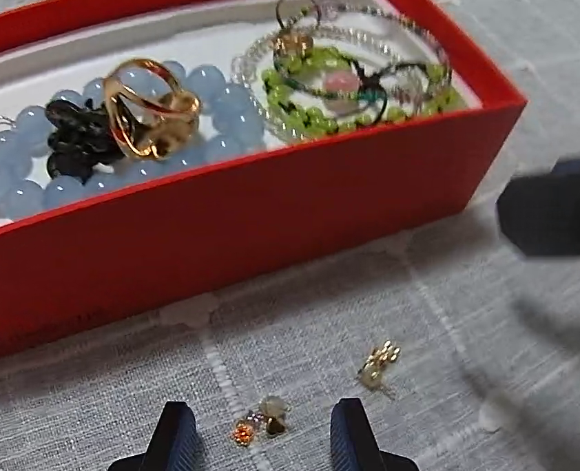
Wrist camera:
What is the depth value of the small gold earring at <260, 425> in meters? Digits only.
0.130
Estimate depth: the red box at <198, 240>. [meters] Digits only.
0.128
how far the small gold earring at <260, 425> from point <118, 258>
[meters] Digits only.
0.059
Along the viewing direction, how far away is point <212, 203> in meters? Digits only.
0.118
